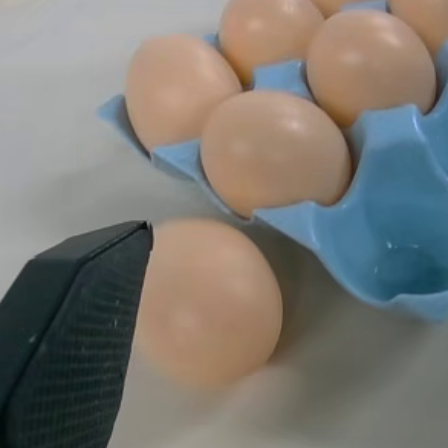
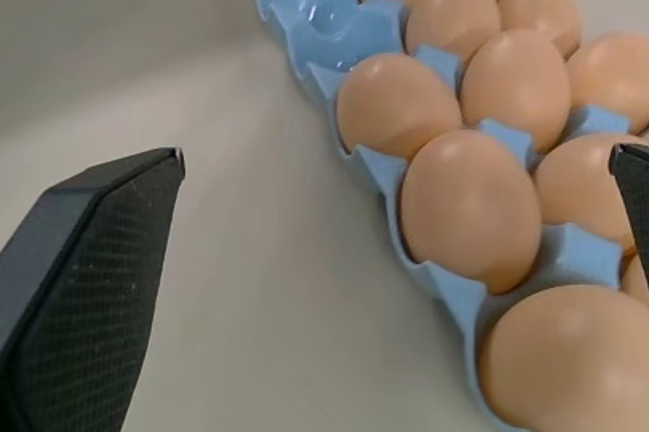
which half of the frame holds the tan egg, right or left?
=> Right
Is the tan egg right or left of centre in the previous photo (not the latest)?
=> Right
